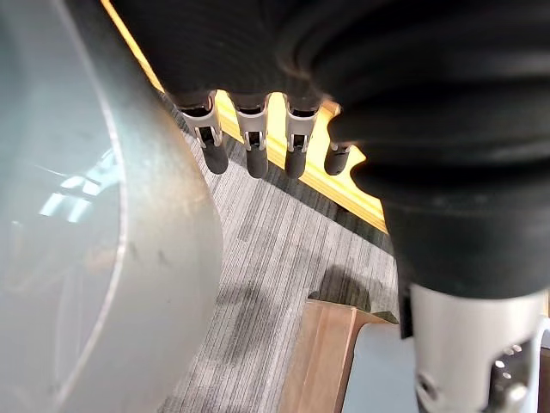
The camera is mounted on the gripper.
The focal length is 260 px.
Checking: how far is pixel x=393, y=311 from pixel x=181, y=70 (centimetres)?
=> Somewhere around 91.3 cm.
What is the direct line distance between pixel x=128, y=330 and pixel x=264, y=284 (centimetres)?
=> Looks like 59.3 cm.
Depth estimate for pixel x=128, y=330, please. In centimetres, please.
=> Around 6.7 cm.
